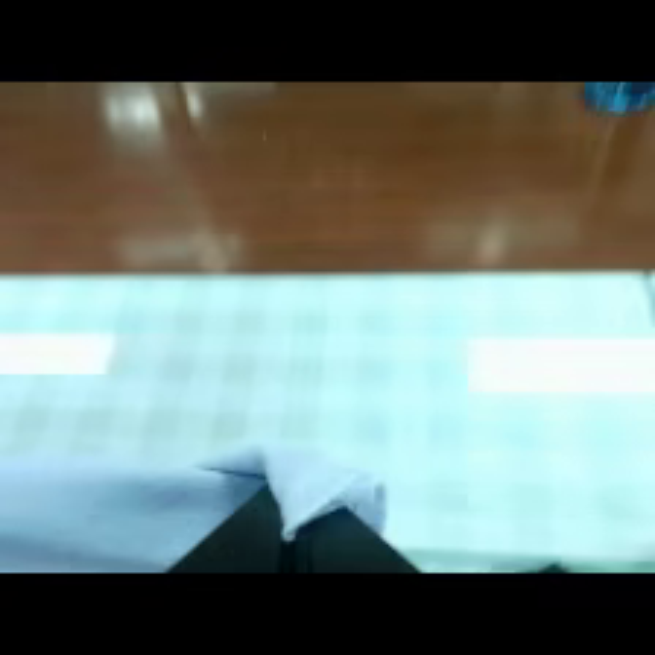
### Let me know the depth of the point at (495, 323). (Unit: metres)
Approx. 0.699 metres.

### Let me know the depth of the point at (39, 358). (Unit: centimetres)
Approx. 73.4 centimetres.

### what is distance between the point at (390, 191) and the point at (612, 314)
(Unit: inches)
Approx. 13.0 inches.

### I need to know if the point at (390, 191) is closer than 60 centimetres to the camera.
No.

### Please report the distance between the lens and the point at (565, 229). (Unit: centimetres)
Approx. 80.8 centimetres.

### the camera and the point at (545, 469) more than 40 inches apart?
No.

